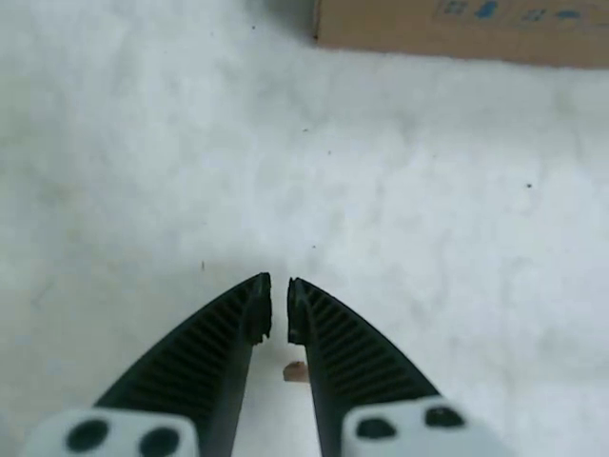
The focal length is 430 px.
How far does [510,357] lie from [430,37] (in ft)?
0.365

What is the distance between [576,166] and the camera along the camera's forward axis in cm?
15.2

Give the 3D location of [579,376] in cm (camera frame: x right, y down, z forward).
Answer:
(9.4, 5.2, 14.6)

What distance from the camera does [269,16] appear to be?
160 millimetres

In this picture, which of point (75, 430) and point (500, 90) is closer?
point (75, 430)

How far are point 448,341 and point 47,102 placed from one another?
0.164m

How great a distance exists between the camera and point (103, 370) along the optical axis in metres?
0.148

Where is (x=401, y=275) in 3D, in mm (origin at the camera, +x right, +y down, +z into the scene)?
(36, 18, 151)

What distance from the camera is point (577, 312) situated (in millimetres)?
148

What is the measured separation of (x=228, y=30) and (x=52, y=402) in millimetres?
144

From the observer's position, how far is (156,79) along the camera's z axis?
157 millimetres

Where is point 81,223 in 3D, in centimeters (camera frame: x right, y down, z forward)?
(-7.6, 0.0, 15.2)

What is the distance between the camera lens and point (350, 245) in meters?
0.153

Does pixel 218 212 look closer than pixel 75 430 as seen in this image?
No

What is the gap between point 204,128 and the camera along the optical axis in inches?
6.18

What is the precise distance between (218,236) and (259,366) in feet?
0.154

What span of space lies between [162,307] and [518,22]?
0.481ft

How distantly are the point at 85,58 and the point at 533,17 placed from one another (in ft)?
0.490

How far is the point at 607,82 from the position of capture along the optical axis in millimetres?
155

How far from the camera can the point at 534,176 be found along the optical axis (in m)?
0.153
